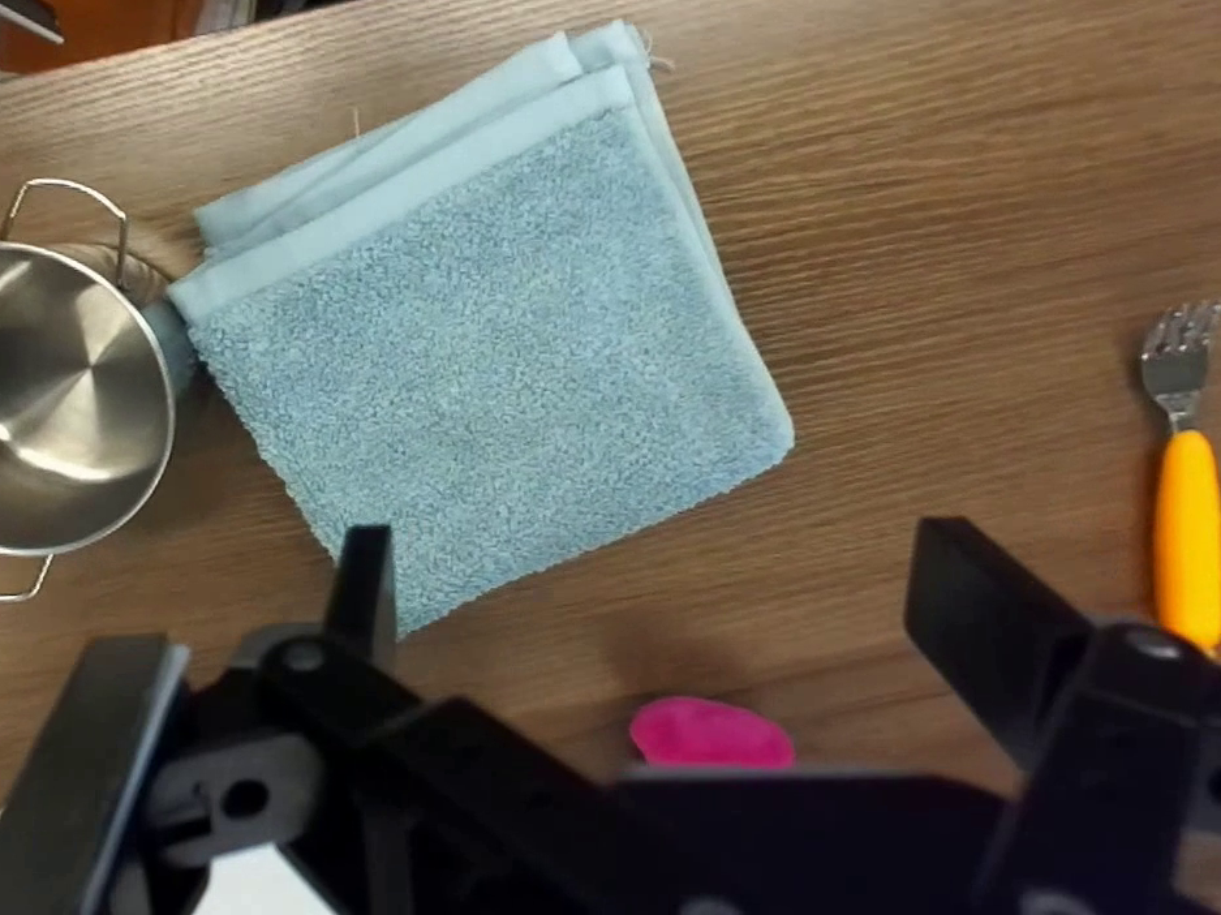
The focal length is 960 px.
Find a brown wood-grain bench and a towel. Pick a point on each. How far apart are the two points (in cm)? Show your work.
Brown wood-grain bench: pixel (961, 171), depth ≈ 34.9 cm
Towel: pixel (491, 368), depth ≈ 34.9 cm
Gap in the image plane ≈ 18.6 cm
Depth gap = 34.9 - 34.9 = 0.0 cm
Straight-line distance = sqrt(gap in the image plane^2 + depth gap^2) = sqrt(18.6^2 + 0.0^2) = 18.6 cm
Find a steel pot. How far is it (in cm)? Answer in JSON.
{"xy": [21, 408], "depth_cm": 36.2}
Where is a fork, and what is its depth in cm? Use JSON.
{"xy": [1189, 537], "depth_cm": 37.3}
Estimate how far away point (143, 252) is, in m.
0.350
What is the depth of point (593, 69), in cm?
32.6
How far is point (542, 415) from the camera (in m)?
0.353
